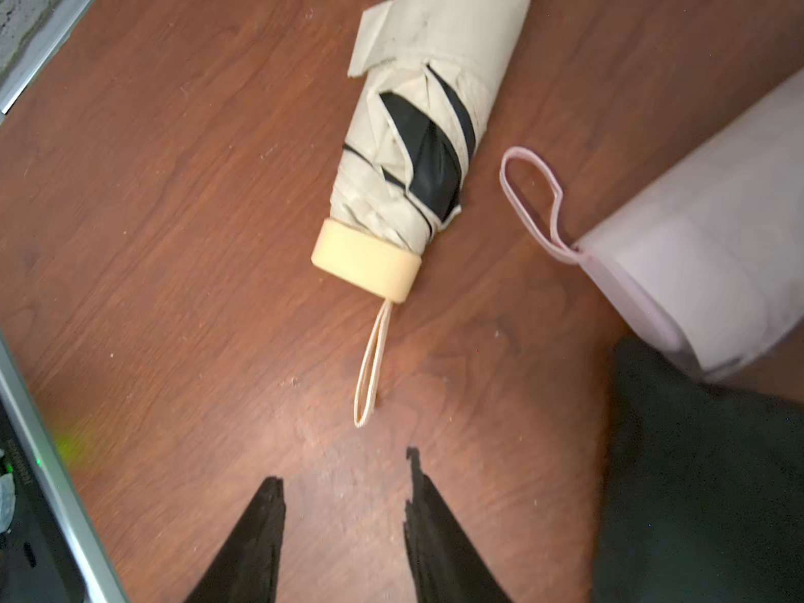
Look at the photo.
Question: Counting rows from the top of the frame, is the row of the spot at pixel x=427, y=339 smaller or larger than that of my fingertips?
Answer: Smaller

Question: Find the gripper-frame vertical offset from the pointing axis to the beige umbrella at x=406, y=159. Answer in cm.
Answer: Up 7.4 cm

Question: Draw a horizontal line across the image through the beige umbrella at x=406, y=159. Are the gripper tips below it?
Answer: Yes

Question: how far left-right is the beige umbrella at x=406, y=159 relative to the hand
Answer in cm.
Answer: Right 2.0 cm

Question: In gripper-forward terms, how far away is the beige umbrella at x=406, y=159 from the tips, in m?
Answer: 0.092 m

